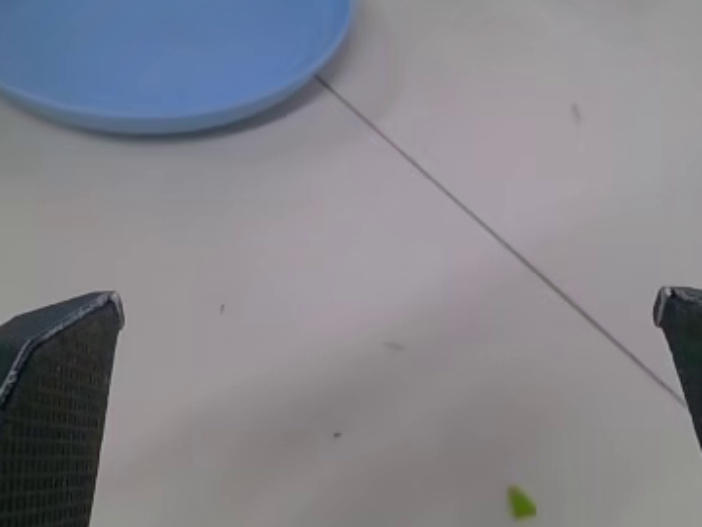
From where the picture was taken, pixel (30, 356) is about 0.072 metres away.
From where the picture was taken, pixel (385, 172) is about 0.360 metres away.
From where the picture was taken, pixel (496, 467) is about 0.268 metres away.
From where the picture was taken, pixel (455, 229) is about 0.344 metres away.
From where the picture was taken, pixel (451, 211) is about 0.351 metres away.
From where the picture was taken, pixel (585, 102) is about 0.418 metres away.
